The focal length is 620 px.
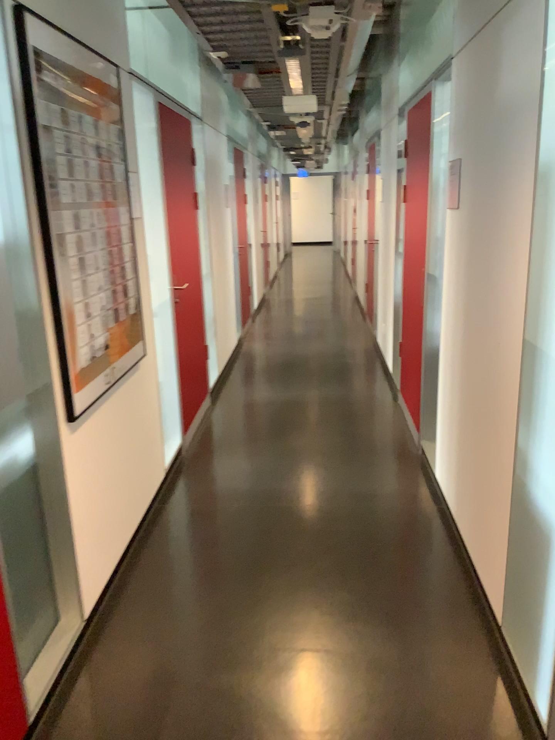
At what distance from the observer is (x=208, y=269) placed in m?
4.82

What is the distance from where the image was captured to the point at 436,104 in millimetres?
3260

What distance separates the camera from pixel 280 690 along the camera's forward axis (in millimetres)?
2031

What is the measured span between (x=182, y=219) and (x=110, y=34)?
1.59m

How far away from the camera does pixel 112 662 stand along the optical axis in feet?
7.17

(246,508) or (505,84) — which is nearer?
(505,84)

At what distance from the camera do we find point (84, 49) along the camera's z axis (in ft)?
7.46

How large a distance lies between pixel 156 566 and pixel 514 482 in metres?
1.60

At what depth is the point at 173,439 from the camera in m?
3.75

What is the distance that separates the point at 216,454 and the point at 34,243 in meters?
2.31

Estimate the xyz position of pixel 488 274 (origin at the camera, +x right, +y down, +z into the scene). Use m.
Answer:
(0.79, -0.32, 2.28)

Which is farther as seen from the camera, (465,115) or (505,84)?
(465,115)

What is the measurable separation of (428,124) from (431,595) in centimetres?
251

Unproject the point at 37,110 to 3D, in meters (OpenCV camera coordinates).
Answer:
(-0.73, -0.77, 1.88)

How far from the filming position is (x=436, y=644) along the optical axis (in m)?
2.21

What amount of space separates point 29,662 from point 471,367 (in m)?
1.94

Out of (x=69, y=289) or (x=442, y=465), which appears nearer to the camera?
(x=69, y=289)

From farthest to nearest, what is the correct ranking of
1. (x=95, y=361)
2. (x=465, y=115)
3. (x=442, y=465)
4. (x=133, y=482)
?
(x=442, y=465)
(x=133, y=482)
(x=465, y=115)
(x=95, y=361)

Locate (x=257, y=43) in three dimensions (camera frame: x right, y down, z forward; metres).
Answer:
(-0.10, -1.72, 3.32)

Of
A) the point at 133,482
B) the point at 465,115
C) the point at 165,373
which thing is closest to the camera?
the point at 465,115

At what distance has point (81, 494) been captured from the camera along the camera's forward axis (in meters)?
2.25

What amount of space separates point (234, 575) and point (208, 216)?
9.95 feet

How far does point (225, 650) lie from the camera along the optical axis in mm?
2221
